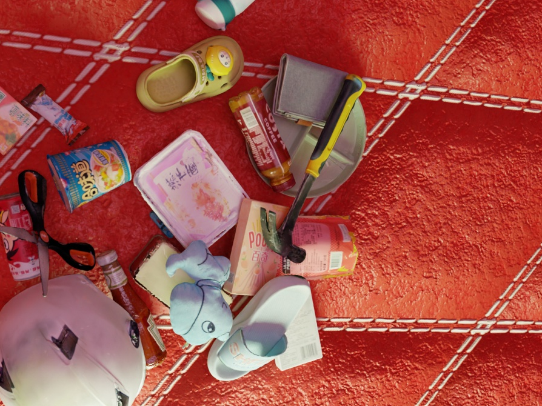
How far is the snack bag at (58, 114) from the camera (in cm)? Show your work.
Opposite edges: (30, 92), (79, 137)
Physical size ~ 10.4 cm
Size in the image = sqrt((79 - 30)**2 + (137 - 92)**2) = 67 px
Focal length ~ 560 px
Distance from the camera = focal length * physical size / size in the image = 560 * 10.4 / 67 = 86.9 cm
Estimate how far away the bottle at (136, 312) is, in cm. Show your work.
Opposite edges: (104, 251), (160, 364)
Physical size ~ 20.6 cm
Size in the image = sqrt((160 - 104)**2 + (364 - 251)**2) = 126 px
Distance from the camera = focal length * physical size / size in the image = 560 * 20.6 / 126 = 91.6 cm
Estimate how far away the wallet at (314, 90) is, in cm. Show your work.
Opposite edges: (277, 76), (337, 95)
Physical size ~ 10.7 cm
Size in the image = sqrt((337 - 277)**2 + (95 - 76)**2) = 63 px
Distance from the camera = focal length * physical size / size in the image = 560 * 10.7 / 63 = 95.1 cm
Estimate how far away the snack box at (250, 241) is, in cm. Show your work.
Opposite edges: (267, 202), (250, 295)
Physical size ~ 15.6 cm
Size in the image = sqrt((267 - 250)**2 + (295 - 202)**2) = 95 px
Distance from the camera = focal length * physical size / size in the image = 560 * 15.6 / 95 = 92.0 cm
